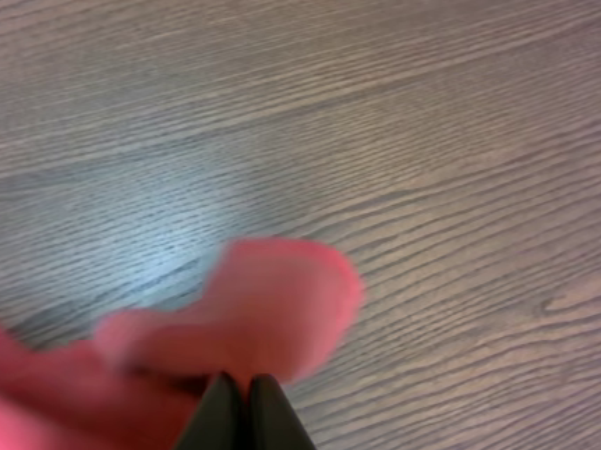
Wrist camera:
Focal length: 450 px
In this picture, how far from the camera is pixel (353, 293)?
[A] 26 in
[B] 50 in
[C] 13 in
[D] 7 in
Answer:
C
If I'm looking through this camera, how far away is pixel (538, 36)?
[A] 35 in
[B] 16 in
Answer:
B
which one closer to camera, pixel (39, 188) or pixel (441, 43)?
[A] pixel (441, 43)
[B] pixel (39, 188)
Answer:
B
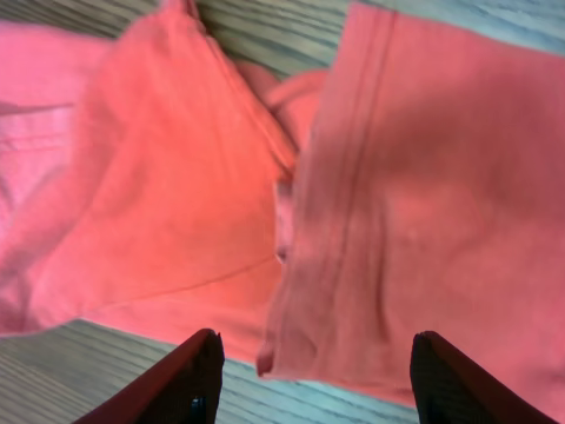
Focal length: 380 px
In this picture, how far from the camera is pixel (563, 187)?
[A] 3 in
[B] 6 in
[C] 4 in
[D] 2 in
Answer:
B
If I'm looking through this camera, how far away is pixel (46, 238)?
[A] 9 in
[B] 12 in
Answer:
A
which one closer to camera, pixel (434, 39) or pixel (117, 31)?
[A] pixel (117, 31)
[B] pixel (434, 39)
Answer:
B
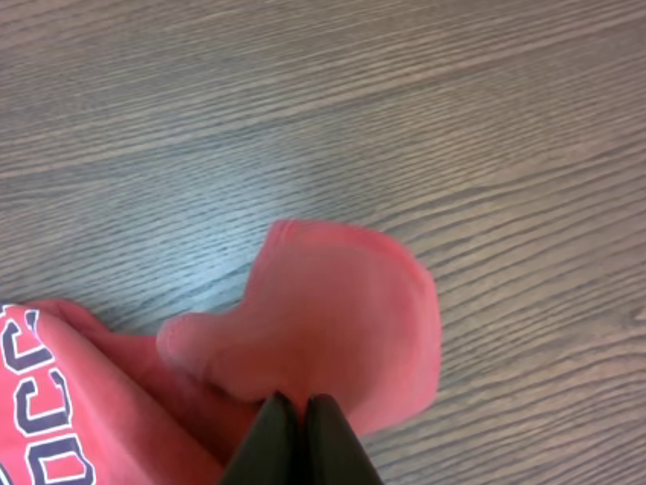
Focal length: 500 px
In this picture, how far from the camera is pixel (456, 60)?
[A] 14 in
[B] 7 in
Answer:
A
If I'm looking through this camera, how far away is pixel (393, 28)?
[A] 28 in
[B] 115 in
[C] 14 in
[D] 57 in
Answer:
C
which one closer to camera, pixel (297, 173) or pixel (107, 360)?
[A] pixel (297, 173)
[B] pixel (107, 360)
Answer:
B
